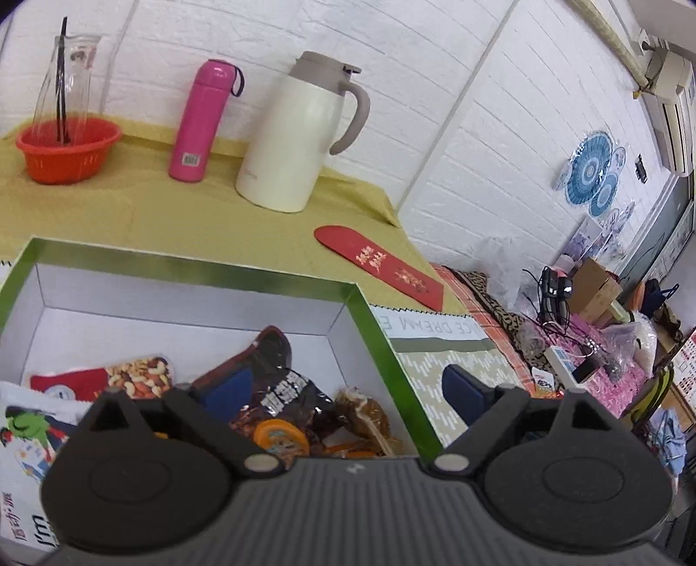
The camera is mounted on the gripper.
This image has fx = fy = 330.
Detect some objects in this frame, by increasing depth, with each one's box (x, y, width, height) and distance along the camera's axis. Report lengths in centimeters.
1. red nut snack packet: [30, 357, 142, 45], 17.8 cm
2. dark brown snack bag: [193, 327, 149, 128], 20.3 cm
3. green and white box: [0, 238, 441, 220], 26.5 cm
4. pink thermos bottle: [169, 60, 75, 122], 36.8 cm
5. white thermal jug: [236, 51, 134, 161], 45.5 cm
6. red envelope: [314, 226, 130, 86], 50.6 cm
7. blue decorative plate: [566, 131, 46, 74], 87.4 cm
8. blue decorative plate: [589, 172, 29, 45], 105.8 cm
9. brown cardboard box: [568, 259, 54, 64], 114.5 cm

